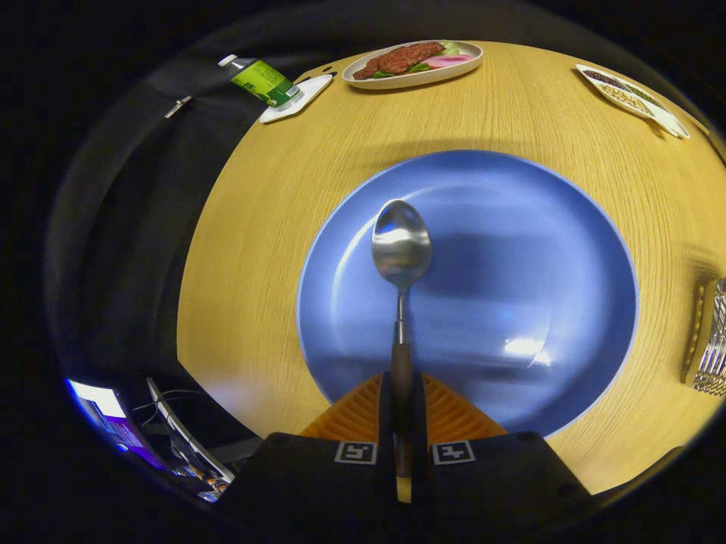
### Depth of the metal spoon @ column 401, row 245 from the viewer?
14.5cm

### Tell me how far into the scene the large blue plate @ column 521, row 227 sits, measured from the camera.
12.3cm

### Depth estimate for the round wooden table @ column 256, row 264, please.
23.7cm

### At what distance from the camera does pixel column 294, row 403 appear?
18.1cm

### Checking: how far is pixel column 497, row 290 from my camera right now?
12.4cm

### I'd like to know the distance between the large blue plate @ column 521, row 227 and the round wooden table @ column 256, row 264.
23.2cm

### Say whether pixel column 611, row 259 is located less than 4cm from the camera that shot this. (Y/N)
N

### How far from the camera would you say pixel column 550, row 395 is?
9.0cm

